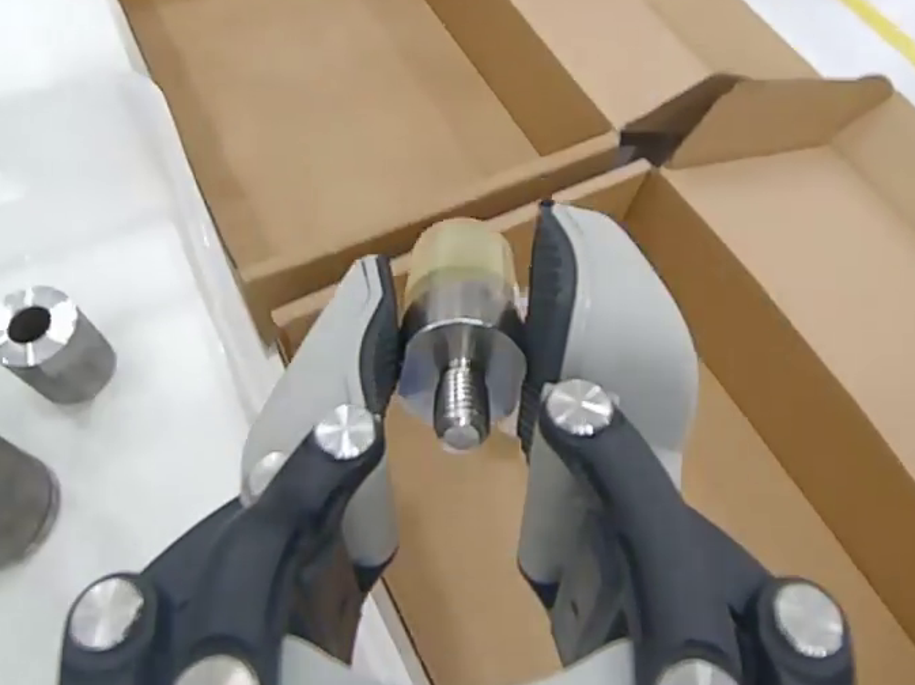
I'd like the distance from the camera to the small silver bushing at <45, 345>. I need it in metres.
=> 0.272 m.
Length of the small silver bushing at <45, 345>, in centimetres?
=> 6.1 cm.
